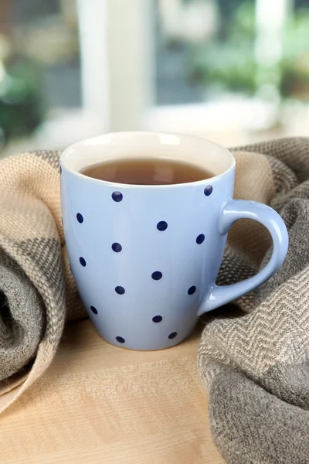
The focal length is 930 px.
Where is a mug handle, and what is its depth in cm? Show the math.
Position in the image: (269, 269)
Edges: (201, 314), (266, 206)
Span in the image = √((266 - 201)² + (314 - 206)²) = 126 px
Actual span ≈ 6.6 cm
Distance = focal length · actual span / span in the image = 930 · 6.6 / 126 = 48.7 cm
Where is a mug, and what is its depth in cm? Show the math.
Position in the image: (154, 237)
Edges: (136, 132), (173, 344)
Span in the image = √((173 - 136)² + (344 - 132)²) = 215 px
Actual span ≈ 11.2 cm
Distance = focal length · actual span / span in the image = 930 · 11.2 / 215 = 48.4 cm
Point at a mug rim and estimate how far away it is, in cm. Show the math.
Position in the image: (141, 134)
Edges: (61, 155), (234, 158)
Span in the image = √((234 - 61)² + (158 - 155)²) = 173 px
Actual span ≈ 9.9 cm
Distance = focal length · actual span / span in the image = 930 · 9.9 / 173 = 53.2 cm
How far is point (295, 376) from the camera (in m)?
0.448
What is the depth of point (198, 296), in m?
0.503
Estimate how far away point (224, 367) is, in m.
0.463
